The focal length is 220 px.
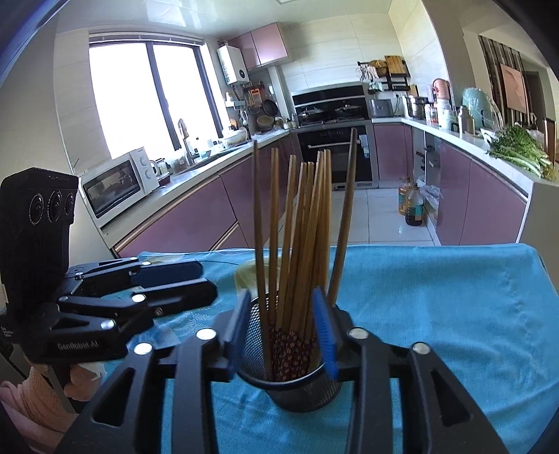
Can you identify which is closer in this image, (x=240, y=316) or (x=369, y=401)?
(x=369, y=401)

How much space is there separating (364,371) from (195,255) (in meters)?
0.414

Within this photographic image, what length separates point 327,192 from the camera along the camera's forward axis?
0.153 meters

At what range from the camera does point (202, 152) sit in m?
1.601

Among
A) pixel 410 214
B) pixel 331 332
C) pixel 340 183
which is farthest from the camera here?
pixel 340 183

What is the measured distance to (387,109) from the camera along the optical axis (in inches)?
68.45

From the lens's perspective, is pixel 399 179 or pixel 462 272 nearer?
pixel 462 272

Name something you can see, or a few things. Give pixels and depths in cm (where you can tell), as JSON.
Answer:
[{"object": "microwave", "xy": [121, 182], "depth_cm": 74.5}, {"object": "black mesh cup", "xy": [297, 388]}]

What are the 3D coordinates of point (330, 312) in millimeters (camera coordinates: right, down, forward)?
(22, 32, 91)

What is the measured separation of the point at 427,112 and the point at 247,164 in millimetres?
1549

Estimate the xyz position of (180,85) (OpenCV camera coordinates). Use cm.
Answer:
(-97.9, -151.3, 150.3)

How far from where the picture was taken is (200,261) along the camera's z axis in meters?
0.395

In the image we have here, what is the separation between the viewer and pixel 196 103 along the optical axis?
5.769 feet

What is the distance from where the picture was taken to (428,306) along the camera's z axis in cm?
20.8

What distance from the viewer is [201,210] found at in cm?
99.1

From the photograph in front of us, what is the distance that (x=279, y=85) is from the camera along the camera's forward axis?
2237 millimetres

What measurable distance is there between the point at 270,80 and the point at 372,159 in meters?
1.676

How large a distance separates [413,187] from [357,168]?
85.2cm
